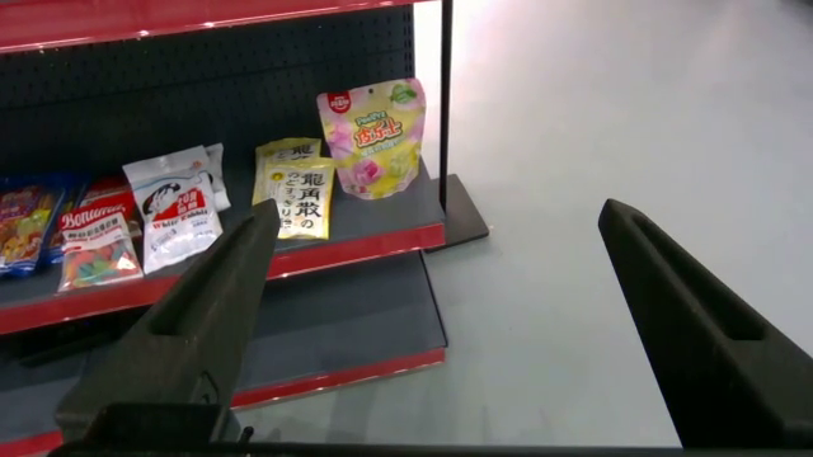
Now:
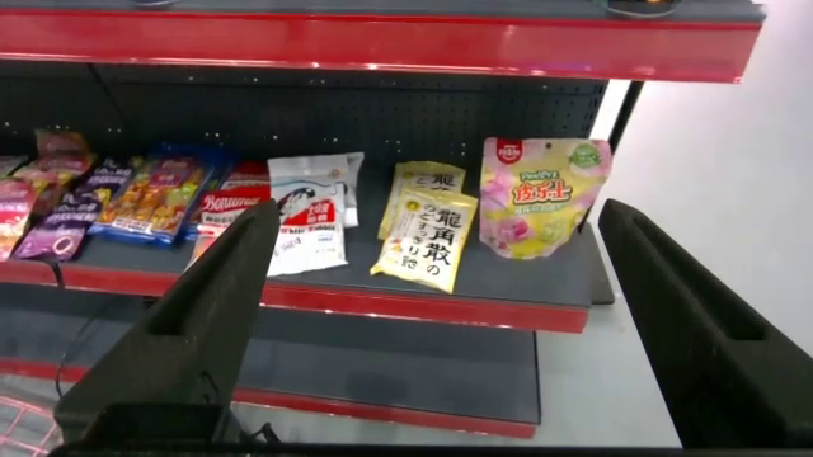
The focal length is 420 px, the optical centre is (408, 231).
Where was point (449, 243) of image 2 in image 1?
[316, 198]
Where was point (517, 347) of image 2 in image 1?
[415, 287]
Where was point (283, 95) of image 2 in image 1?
[122, 102]
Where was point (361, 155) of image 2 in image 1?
[220, 146]
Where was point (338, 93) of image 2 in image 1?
[178, 89]
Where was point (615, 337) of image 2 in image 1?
[495, 262]
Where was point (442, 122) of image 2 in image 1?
[286, 98]
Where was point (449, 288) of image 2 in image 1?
[325, 236]
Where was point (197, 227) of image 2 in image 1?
[61, 249]
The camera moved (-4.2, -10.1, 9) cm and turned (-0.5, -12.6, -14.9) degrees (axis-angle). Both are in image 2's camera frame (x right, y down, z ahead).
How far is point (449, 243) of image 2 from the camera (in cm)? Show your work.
In image 1: (316, 198)
Lens distortion: small
Corrected for the turn = (316, 198) rotated by (0.5, 12.6, 14.9) degrees = (420, 185)
Disparity in y = 185 − 243 = -58 px
Pixels from centre = 185 − 231 = -46 px
Depth = (focal length × move down − pixels from centre × move ahead) ÷ disparity = (420 × (-10.1) − (-46) × 9) ÷ (-58) = (-4242 − (-414)) ÷ (-58) = -3828 ÷ (-58) = 66.0 cm
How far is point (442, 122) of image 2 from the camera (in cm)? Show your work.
In image 1: (286, 98)
Lens distortion: small
Corrected for the turn = (286, 98) rotated by (0.5, 12.6, 14.9) degrees = (418, 83)
Disparity in y = 83 − 122 = -39 px
Pixels from centre = 83 − 231 = -148 px
Depth = (focal length × move down − pixels from centre × move ahead) ÷ disparity = (420 × (-10.1) − (-148) × 9) ÷ (-39) = (-4242 − (-1332)) ÷ (-39) = -2910 ÷ (-39) = 74.6 cm
